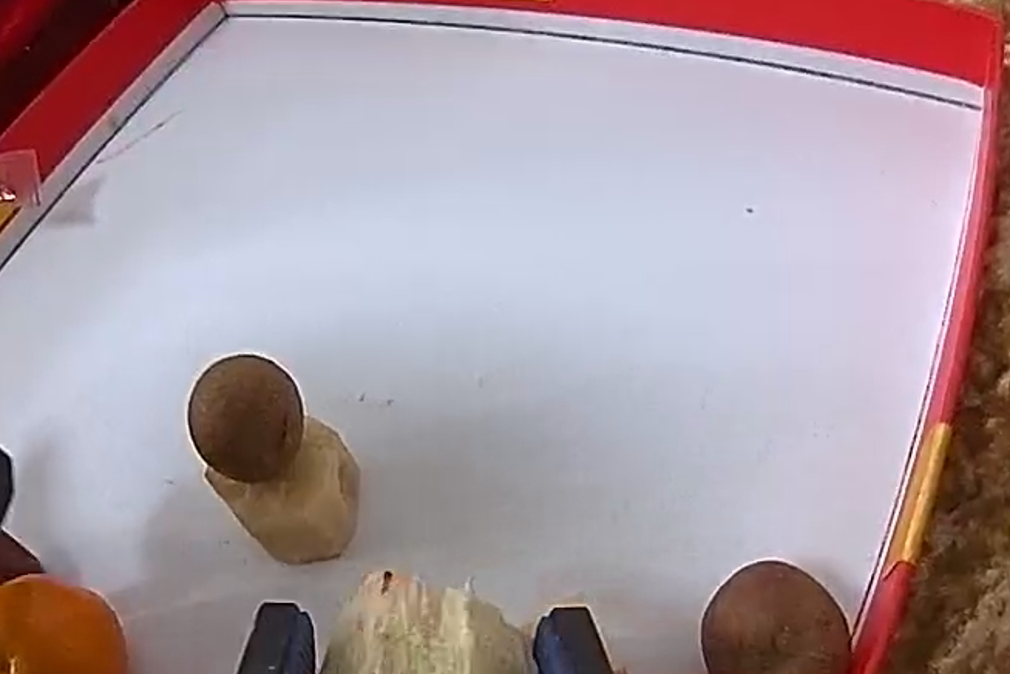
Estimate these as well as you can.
If the brown round fruit @ (244, 402) gets towed away from the middle of the image, which side goes first, right or left?
Answer:
Left.
If you guide a person facing the camera toward the brown round fruit @ (244, 402) by clock directions, with 12 straight ahead, is it closer to 3 o'clock or 9 o'clock?
Answer:
3 o'clock.
